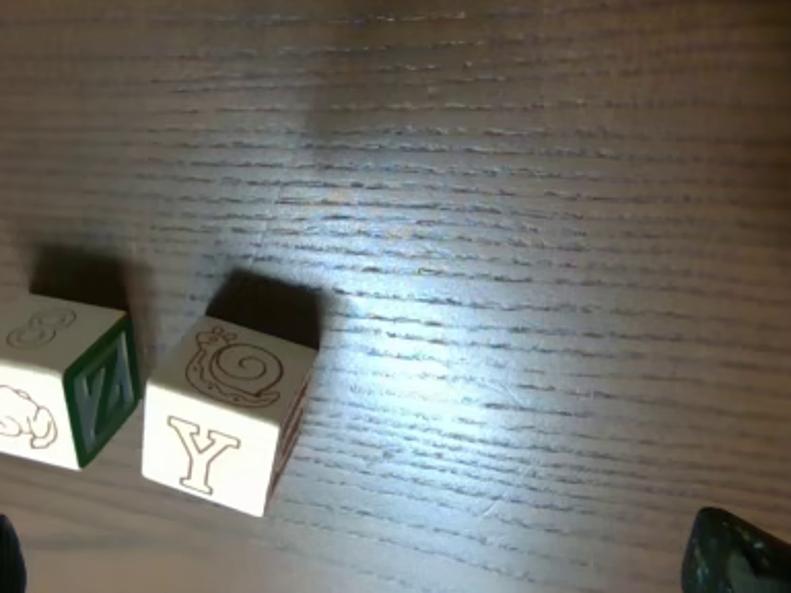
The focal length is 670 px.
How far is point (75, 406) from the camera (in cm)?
15.1
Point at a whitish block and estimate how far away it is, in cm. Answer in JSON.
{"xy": [225, 392], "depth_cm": 14.0}
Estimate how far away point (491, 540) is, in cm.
17.6
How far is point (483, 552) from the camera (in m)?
0.18
